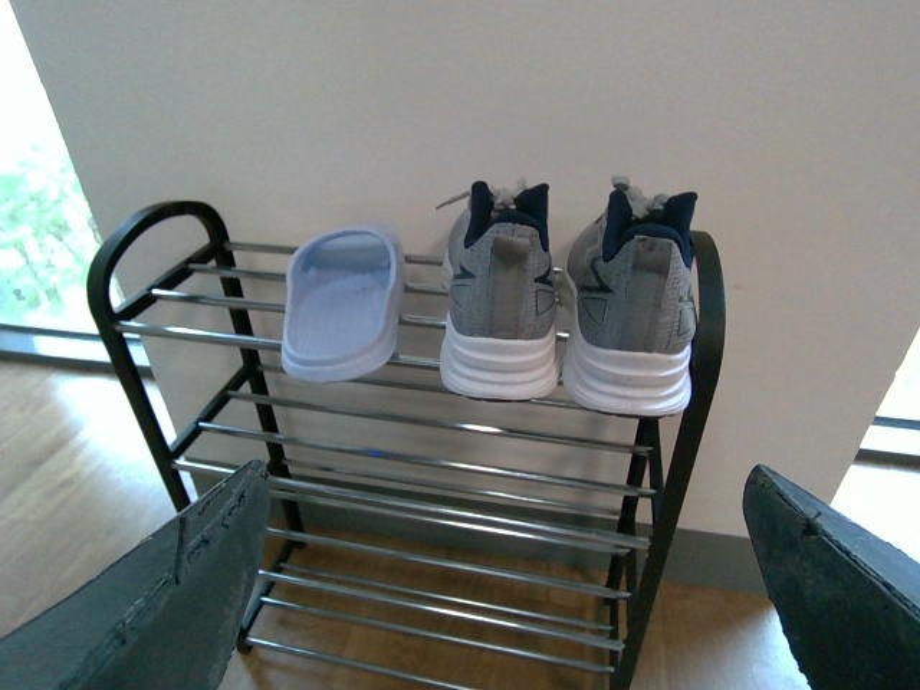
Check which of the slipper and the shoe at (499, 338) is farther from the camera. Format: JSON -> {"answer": "slipper"}
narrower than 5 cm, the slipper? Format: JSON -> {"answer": false}
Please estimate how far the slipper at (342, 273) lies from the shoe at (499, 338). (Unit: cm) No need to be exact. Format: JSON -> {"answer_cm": 19}
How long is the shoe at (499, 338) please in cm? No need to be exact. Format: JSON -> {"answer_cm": 14}
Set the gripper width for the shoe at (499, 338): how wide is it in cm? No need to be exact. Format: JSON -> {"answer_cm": 7}
